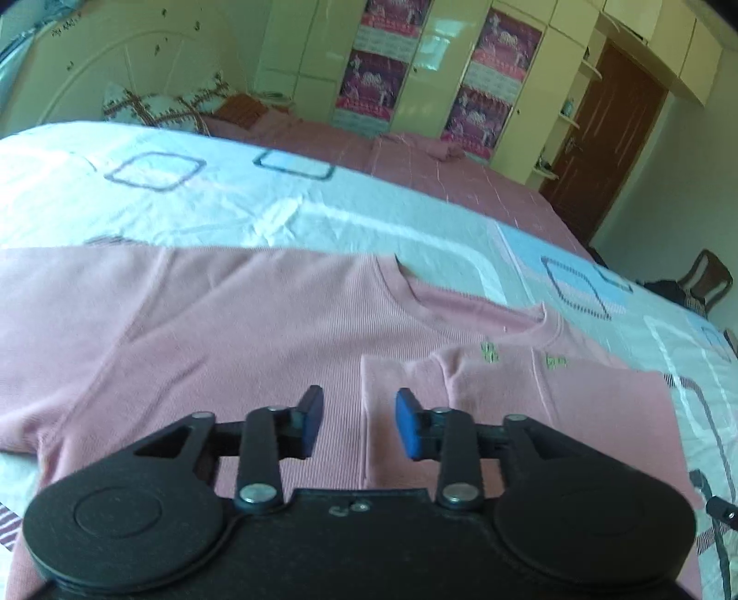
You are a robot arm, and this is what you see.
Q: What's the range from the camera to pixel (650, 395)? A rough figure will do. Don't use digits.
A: twenty-seven centimetres
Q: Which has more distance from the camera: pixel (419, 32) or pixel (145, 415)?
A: pixel (419, 32)
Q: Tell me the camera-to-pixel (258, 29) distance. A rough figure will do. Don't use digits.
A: one hundred fifty-three centimetres
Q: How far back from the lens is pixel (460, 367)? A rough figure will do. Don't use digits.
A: twenty-two centimetres
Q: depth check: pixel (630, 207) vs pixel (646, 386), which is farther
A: pixel (630, 207)
